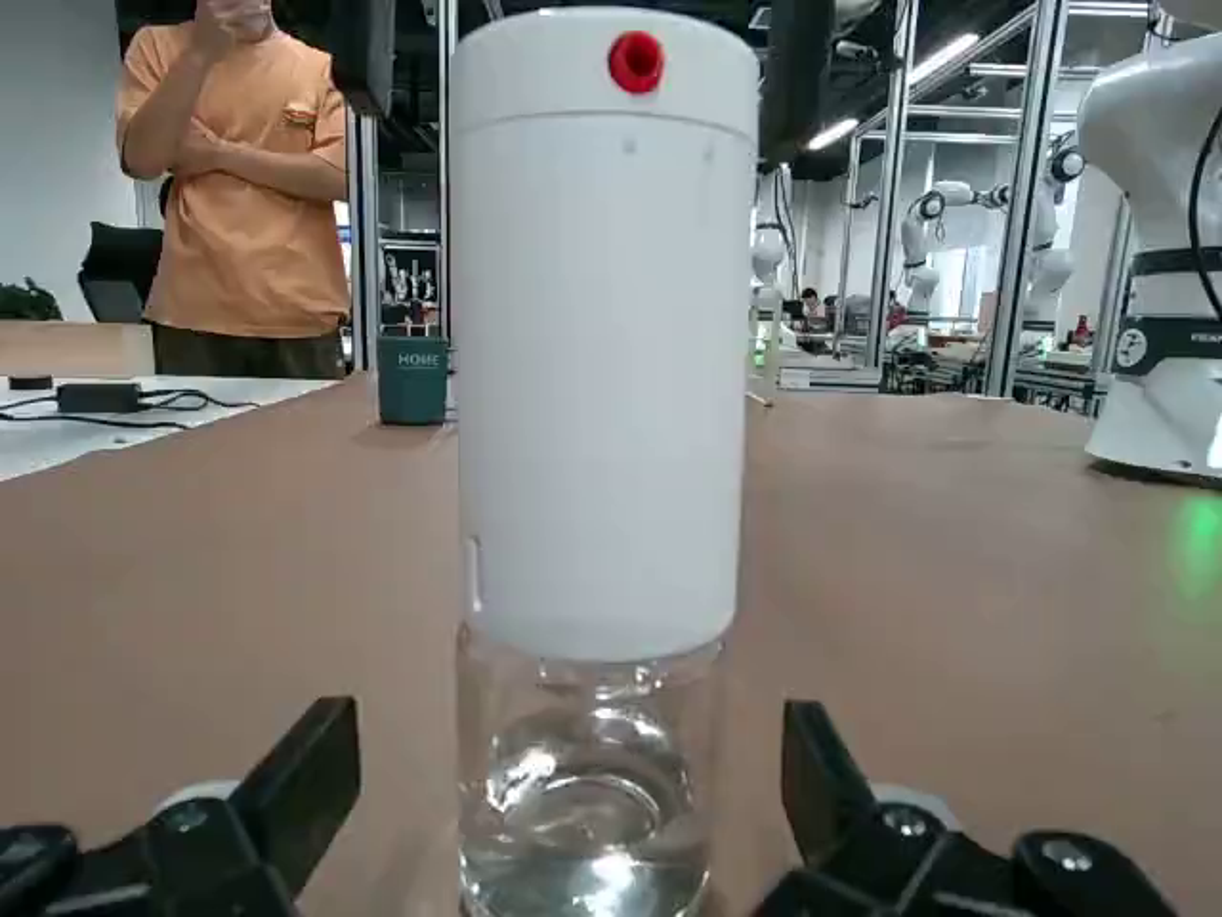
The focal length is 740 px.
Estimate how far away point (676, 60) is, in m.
0.121
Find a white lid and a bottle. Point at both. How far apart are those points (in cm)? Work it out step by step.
White lid: pixel (510, 62), depth ≈ 12.2 cm
Bottle: pixel (604, 123), depth ≈ 12.0 cm
Difference in the image plane ≈ 1.9 cm
Depth difference = 12.2 - 12.0 = 0.2 cm
Distance = sqrt(difference in the image plane^2 + depth difference^2) = sqrt(1.9^2 + 0.2^2) = 1.9 cm
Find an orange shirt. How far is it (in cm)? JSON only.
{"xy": [252, 258], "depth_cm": 149.7}
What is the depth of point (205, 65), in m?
1.400
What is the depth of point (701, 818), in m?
0.170
